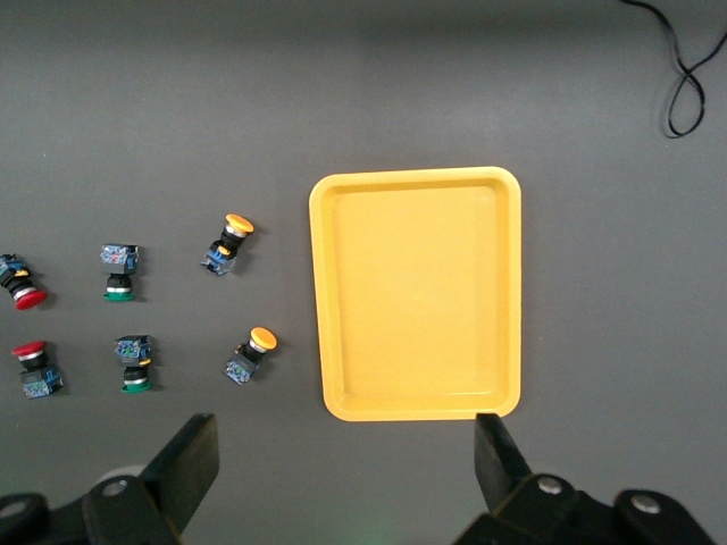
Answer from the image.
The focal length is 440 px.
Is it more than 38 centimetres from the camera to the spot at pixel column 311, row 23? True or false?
True
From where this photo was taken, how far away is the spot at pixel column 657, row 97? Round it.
Roughly 54 centimetres.
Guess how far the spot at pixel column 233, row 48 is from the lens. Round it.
The depth is 57 centimetres.
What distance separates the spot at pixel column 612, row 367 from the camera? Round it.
60 centimetres.
